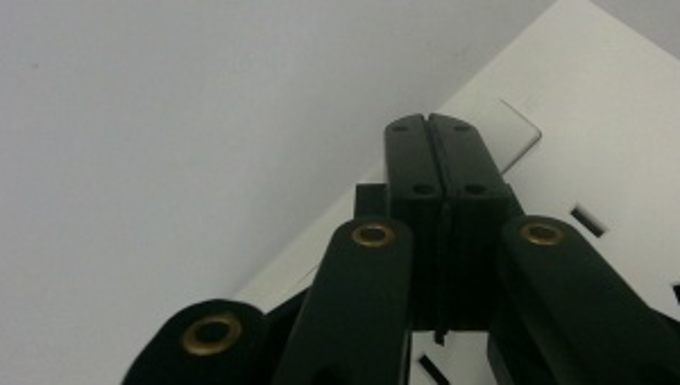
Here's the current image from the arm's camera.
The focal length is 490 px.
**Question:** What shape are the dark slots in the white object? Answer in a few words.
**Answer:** Narrow rectangles

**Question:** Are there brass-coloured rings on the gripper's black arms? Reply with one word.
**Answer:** Yes

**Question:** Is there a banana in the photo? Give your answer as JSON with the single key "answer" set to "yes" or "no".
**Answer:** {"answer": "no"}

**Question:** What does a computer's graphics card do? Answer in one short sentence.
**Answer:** It produces the images shown on the screen.

**Question:** distance the spot located at (658,170) and the point at (474,368)
I need it in centimetres. No need to be exact.
**Answer:** around 6 cm

